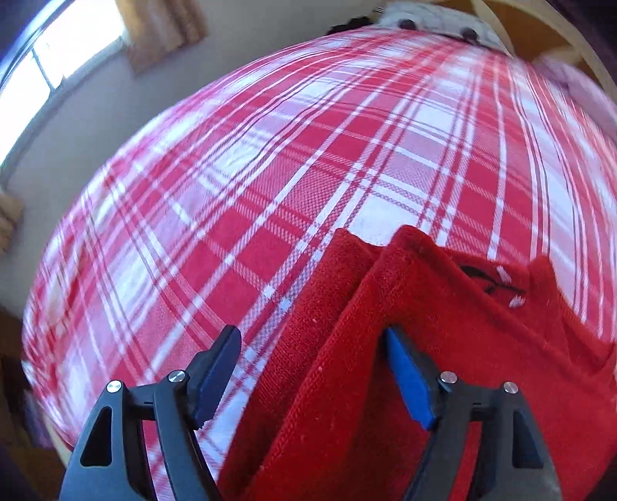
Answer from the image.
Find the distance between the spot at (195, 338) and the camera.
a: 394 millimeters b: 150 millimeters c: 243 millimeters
b
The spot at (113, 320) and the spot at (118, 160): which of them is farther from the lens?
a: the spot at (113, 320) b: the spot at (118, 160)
b
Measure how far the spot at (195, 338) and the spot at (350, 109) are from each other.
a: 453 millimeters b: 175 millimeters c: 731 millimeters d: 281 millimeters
d
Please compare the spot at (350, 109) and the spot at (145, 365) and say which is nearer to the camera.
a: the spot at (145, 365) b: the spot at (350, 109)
a
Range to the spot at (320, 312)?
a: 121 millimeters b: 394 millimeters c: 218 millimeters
a
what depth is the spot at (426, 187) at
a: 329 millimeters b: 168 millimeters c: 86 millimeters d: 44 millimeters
b
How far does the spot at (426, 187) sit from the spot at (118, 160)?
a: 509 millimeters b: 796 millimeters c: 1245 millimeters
a
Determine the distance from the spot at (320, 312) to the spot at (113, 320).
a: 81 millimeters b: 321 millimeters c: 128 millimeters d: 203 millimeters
d
